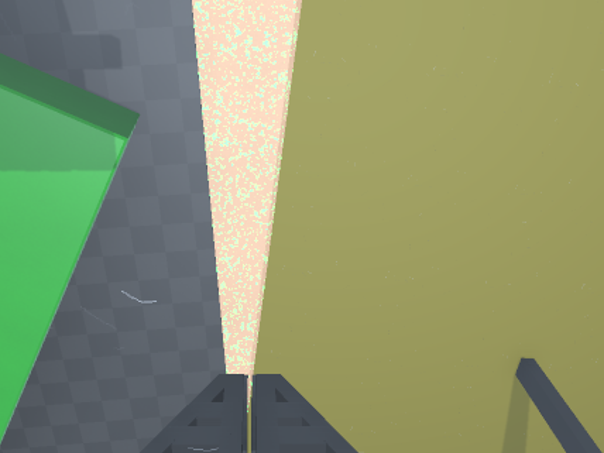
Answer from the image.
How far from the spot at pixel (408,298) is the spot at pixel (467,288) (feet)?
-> 0.5 ft
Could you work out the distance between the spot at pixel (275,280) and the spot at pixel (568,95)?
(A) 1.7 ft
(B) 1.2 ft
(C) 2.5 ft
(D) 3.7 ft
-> (C) 2.5 ft
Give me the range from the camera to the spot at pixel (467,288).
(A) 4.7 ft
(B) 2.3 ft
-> (A) 4.7 ft
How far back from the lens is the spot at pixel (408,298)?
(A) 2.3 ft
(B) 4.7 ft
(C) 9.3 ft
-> (B) 4.7 ft
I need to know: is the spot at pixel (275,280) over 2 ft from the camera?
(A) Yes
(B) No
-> (A) Yes
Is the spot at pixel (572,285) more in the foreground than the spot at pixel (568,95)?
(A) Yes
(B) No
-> (B) No
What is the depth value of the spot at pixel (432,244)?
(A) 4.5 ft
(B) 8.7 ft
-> (A) 4.5 ft
